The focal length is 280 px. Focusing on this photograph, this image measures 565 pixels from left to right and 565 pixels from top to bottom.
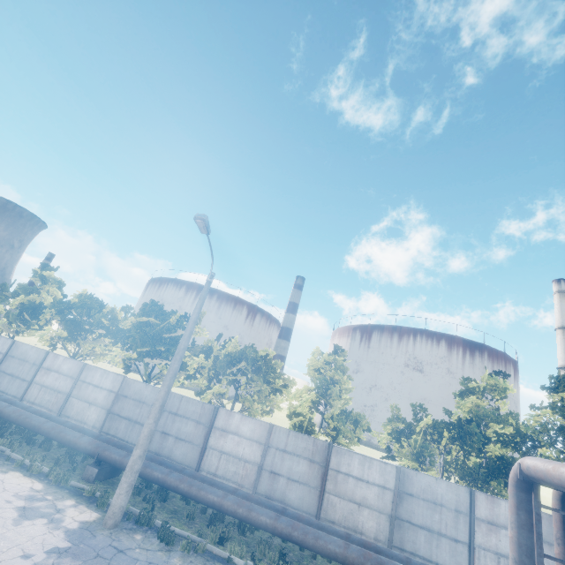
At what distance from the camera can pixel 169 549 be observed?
8.54m

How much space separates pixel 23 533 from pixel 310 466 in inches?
386

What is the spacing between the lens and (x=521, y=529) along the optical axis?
730 centimetres

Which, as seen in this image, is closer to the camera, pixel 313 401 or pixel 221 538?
pixel 221 538

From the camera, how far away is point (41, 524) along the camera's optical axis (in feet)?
26.1

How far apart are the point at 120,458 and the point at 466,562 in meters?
13.9

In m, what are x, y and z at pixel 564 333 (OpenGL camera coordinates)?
(66.46, -11.96, -66.56)

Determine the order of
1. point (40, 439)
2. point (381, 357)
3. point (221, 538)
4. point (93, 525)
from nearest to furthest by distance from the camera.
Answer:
point (93, 525) → point (221, 538) → point (40, 439) → point (381, 357)

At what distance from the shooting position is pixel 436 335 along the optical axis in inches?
2842

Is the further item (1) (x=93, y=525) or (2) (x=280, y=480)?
(2) (x=280, y=480)

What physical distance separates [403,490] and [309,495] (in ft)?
13.0

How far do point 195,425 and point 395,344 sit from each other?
69.9 m

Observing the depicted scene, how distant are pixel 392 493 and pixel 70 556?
36.5ft

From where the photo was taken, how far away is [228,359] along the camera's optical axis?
17.8m

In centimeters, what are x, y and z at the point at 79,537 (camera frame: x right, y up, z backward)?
(-569, -715, -793)

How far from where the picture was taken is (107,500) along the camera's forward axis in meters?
9.79

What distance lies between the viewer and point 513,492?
7707mm

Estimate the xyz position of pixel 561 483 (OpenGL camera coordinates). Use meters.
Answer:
(6.17, -4.45, -6.26)

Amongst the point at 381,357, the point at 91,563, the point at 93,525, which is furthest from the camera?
the point at 381,357

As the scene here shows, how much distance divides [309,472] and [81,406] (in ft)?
41.7

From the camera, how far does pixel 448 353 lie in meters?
70.0

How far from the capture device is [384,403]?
228 ft

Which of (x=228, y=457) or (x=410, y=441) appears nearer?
(x=228, y=457)
